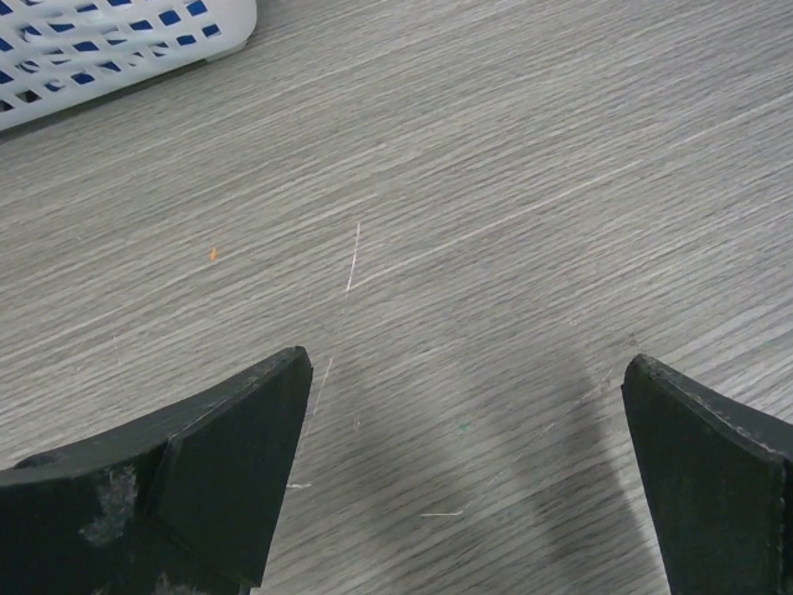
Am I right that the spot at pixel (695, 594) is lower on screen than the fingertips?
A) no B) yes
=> B) yes
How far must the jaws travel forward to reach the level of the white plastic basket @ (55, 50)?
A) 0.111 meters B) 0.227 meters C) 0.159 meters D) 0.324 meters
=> A) 0.111 meters
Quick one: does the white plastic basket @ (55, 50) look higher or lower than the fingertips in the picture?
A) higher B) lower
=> A) higher
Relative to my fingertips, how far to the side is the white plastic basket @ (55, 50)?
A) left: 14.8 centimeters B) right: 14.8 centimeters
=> A) left: 14.8 centimeters
